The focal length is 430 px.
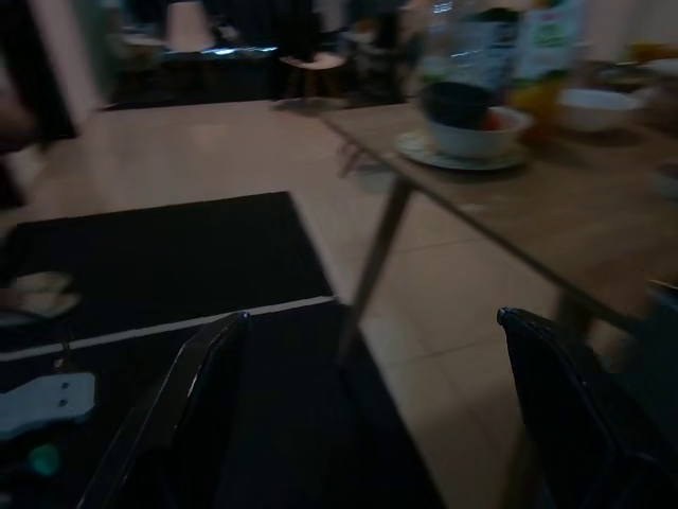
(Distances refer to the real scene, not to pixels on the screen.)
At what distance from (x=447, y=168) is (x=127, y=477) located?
60.9 centimetres

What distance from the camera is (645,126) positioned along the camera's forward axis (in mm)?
852

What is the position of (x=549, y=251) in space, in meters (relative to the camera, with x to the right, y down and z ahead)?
(0.208, 0.003, 0.424)

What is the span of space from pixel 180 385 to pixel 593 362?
0.246 feet

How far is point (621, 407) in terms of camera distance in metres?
0.069

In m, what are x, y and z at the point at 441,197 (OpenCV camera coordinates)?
(0.128, -0.064, 0.540)

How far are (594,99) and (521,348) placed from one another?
88.8 centimetres

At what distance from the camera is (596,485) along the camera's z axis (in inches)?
2.67

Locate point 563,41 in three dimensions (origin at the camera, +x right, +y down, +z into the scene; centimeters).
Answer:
(35.0, -32.3, 66.8)

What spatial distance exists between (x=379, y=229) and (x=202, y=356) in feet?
2.776

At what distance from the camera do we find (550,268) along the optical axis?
0.403 m

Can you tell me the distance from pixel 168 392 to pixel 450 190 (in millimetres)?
525

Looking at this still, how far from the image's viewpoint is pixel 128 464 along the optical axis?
0.061 m

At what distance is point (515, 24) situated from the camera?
2.215ft

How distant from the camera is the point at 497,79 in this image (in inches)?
28.26

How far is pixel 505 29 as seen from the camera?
0.686m

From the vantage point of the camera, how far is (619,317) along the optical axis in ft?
1.138
